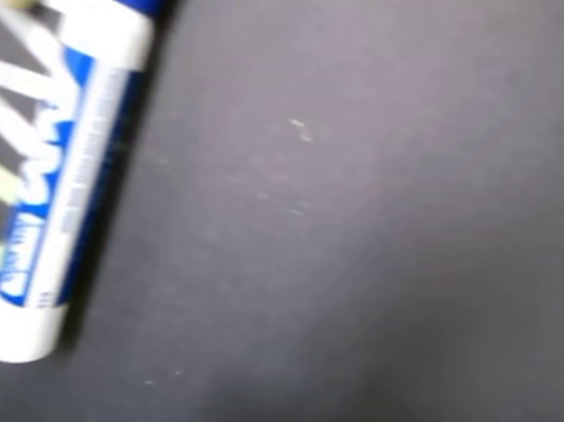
Q1. How far does the surface at 382,165 lie from the point of view of this shot in centimetres? Round it. Answer in JSON.
A1. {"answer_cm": 11}

Q2. Depth reading at the marker near 58,189 in centimetres? Round it. Answer in JSON.
A2. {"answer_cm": 11}

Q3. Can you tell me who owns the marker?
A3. I can't tell who owns it from the photo.

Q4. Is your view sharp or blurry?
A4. Fairly blurry.

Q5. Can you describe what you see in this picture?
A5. A white and blue marker lies along the left side of a dark grey surface that is otherwise mostly bare, with a few small pale marks on it.

Q6. please estimate depth for the surface at 323,410
In centimetres, please. Round it. Answer in JSON.
A6. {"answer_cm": 13}

Q7. What's the distance from my viewpoint to the surface at 18,368 in centimetres? Round it. Answer in JSON.
A7. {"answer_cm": 14}

